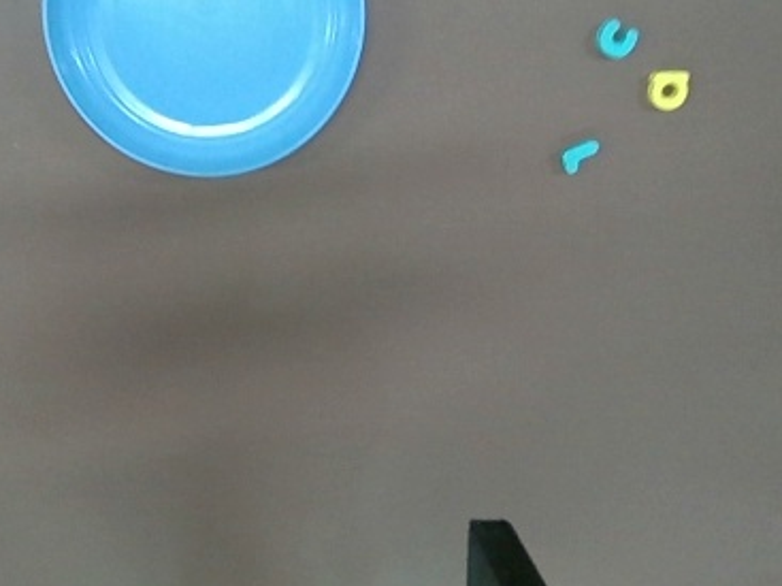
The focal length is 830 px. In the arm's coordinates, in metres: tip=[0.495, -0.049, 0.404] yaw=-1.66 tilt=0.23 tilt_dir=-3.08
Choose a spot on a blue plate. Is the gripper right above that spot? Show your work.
Blue plate: pixel (203, 9)
Spot straight below the gripper: (240, 136)
Offset right in the picture: about -0.021 m
Offset up in the picture: about 0.081 m
Picture right, in the arm's axes = (cos(yaw), sin(yaw)) = (cos(-1.66), sin(-1.66)) = (-0.089, -0.996)
Picture up, in the arm's axes = (-sin(yaw), cos(yaw)) = (0.996, -0.089)
Move = offset right * picture right + offset up * picture up = -0.021 * (-0.089, -0.996) + 0.081 * (0.996, -0.089) = (0.083, 0.014) m
New position = tip + move = (0.495, -0.049) + (0.083, 0.014) = (0.578, -0.035) m
Distance to move = sqrt(0.083^2 + 0.014^2) = 0.084 m
Lined up (within 0.02 m)? 0.084 >= 0.02, so no
